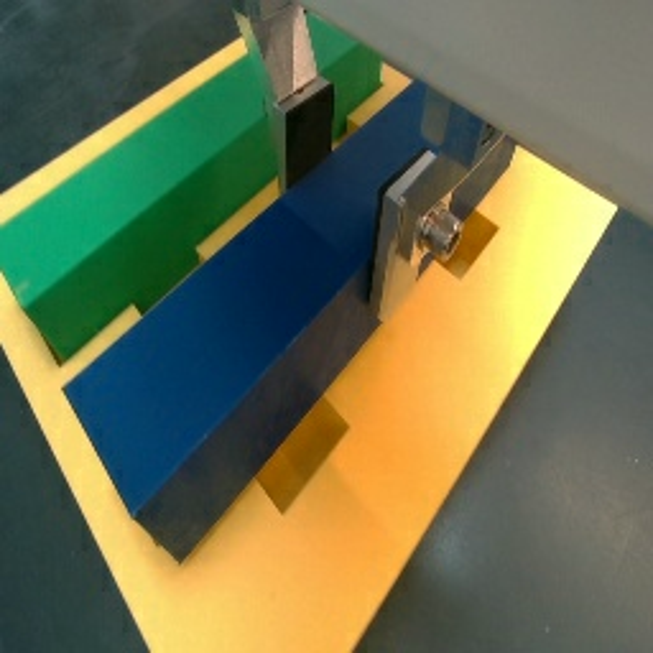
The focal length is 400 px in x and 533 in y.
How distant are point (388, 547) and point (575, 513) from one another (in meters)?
0.106

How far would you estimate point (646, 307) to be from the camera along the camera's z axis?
22.3 centimetres

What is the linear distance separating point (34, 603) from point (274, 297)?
15.3 cm

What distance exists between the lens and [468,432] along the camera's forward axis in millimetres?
140

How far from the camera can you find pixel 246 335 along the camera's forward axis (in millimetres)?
111

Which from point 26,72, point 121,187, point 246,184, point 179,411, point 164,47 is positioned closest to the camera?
point 179,411

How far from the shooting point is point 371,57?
217 millimetres

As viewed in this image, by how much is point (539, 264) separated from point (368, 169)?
0.085 metres

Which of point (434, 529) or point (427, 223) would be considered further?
point (434, 529)

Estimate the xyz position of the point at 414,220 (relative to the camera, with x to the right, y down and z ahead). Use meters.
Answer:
(0.026, -0.022, 0.108)

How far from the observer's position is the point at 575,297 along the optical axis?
228mm

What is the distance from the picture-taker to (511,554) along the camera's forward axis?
0.170 meters

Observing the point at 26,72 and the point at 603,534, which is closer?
the point at 603,534

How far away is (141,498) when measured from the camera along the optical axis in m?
0.090

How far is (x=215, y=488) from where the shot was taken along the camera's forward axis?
0.112 metres

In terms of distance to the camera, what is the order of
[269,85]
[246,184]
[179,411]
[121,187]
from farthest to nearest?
[246,184] > [121,187] > [269,85] > [179,411]

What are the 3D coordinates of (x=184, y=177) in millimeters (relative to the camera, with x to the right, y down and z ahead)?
(-55, -47, 164)

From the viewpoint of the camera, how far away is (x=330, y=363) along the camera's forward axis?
0.444 feet

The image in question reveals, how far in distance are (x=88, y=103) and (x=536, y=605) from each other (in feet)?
1.175

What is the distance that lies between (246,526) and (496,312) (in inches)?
4.48

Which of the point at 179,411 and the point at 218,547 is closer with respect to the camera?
the point at 179,411

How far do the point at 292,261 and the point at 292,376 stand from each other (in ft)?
0.087

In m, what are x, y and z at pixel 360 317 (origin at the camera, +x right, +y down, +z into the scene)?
(0.014, -0.003, 0.138)
